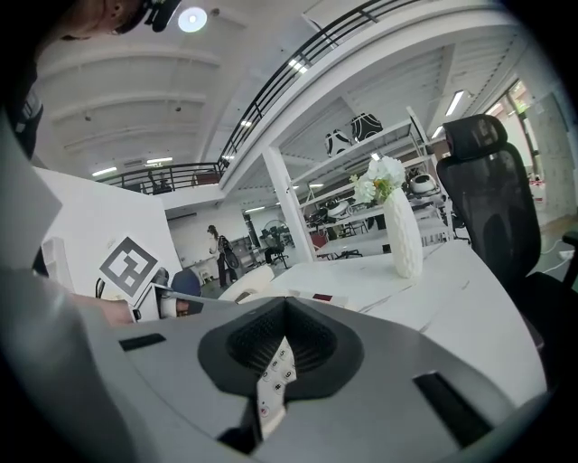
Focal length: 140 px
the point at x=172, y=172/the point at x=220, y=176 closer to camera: The point at x=172, y=172.
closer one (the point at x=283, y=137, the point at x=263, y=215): The point at x=283, y=137.
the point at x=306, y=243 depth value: 2.32 m.
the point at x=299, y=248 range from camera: 2.36 m.
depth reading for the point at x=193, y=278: 1.70 m.
